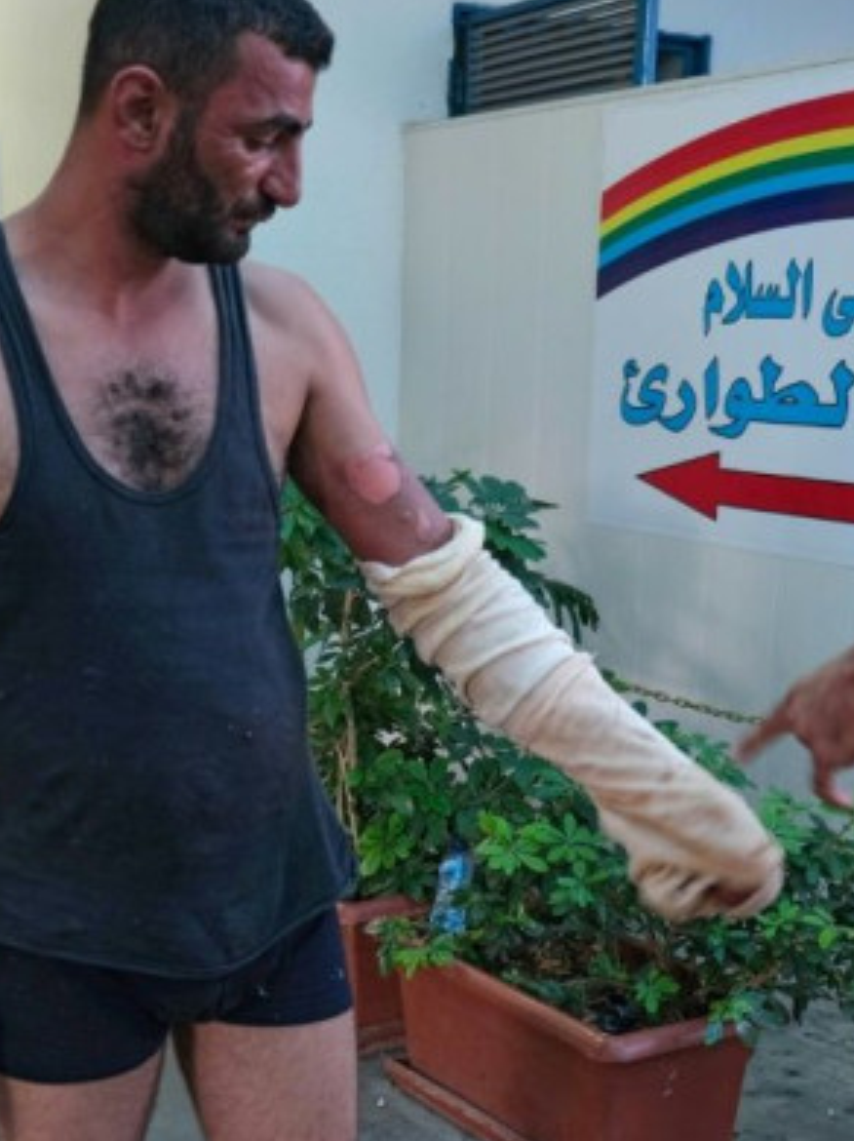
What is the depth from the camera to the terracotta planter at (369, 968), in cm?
369.2
